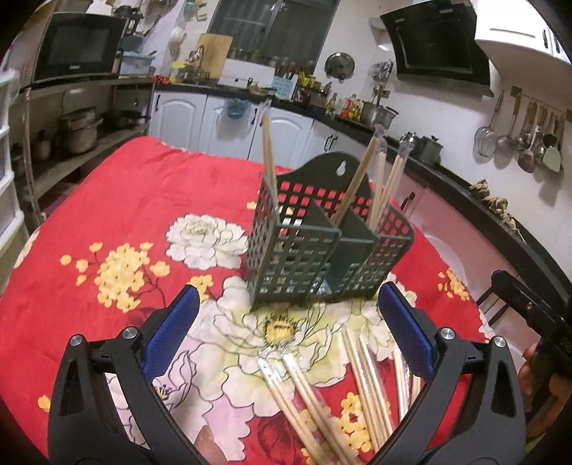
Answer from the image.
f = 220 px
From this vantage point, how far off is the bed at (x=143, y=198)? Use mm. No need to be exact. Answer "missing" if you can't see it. missing
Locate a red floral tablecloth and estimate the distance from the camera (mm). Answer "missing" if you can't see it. (x=118, y=221), 242 mm
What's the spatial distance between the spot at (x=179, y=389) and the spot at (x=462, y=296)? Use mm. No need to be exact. I get 485 mm.
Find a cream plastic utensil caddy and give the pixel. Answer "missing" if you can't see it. missing
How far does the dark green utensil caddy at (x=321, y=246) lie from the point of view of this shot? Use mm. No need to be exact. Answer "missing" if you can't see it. Looks like 196 mm.
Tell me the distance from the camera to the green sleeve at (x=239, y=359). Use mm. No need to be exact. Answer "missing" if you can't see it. missing
